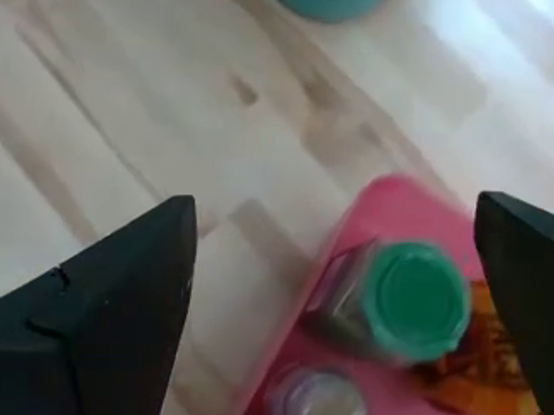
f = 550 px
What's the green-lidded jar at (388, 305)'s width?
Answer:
45 millimetres
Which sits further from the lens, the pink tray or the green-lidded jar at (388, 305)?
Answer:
The pink tray
